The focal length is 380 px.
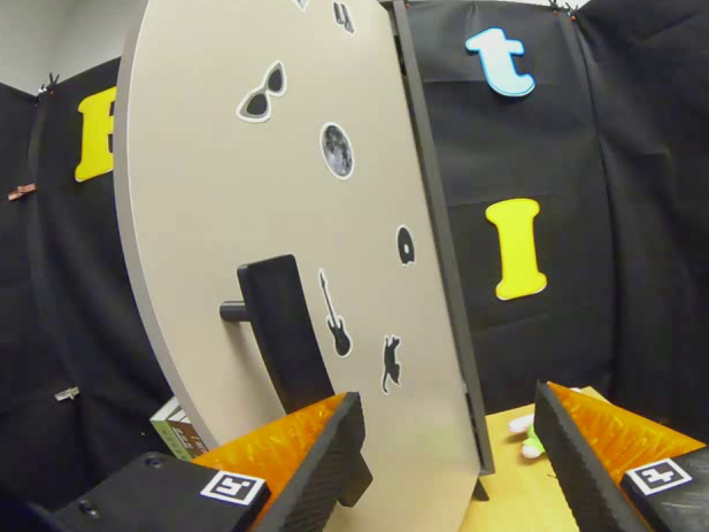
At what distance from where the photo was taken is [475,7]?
0.885 m

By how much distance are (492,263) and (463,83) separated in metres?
0.619

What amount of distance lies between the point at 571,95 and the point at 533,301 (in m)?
0.729

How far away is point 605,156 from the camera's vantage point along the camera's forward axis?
0.884 metres

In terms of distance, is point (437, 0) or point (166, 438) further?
point (437, 0)

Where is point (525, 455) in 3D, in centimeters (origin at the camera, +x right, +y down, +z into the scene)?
(30.9, 44.5, 60.5)

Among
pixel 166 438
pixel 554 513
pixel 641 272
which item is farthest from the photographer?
pixel 641 272

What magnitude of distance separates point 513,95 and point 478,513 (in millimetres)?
1183

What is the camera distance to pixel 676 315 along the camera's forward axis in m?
0.774

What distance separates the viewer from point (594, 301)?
0.961m

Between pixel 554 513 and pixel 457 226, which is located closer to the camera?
pixel 554 513

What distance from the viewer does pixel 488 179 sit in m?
0.975

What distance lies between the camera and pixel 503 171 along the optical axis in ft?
3.159

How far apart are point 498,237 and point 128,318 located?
1069 millimetres

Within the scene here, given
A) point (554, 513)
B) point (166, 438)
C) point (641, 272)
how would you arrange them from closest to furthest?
point (554, 513) → point (166, 438) → point (641, 272)

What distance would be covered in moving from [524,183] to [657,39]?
63.7 centimetres

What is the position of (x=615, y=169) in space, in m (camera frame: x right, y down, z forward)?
(0.740, -0.316, 0.862)

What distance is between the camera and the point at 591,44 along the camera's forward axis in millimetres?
803

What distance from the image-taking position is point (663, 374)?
2.713 ft

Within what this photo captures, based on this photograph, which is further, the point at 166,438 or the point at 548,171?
the point at 548,171

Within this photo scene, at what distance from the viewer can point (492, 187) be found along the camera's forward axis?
38.43 inches

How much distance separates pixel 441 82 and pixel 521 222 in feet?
1.747

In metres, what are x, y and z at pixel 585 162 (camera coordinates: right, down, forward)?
(0.658, -0.343, 0.902)
